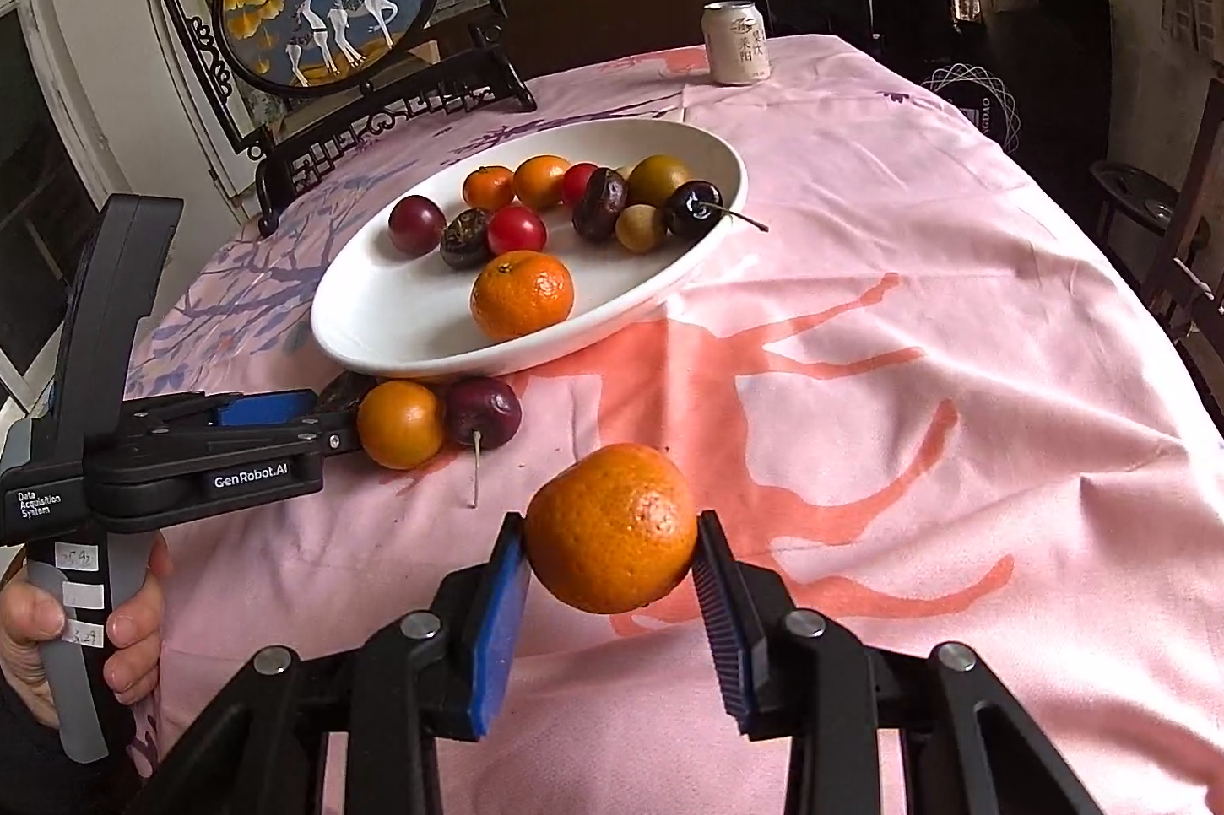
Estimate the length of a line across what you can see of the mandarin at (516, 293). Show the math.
True size ≈ 4.5 cm
Endpoints: (471, 309), (571, 276)
Apparent size = √((571 − 471)² + (309 − 276)²) = 105 px
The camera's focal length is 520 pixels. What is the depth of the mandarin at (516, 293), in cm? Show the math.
Depth = focal length × true size / apparent size = 520 × 4.5 / 105 = 22.3 cm
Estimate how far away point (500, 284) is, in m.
0.21
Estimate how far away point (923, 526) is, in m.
0.14
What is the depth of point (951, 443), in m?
0.15
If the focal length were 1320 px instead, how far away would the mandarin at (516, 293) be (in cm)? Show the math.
Depth = focal length × true size / apparent size = 1320 × 4.5 / 105 = 56.6 cm
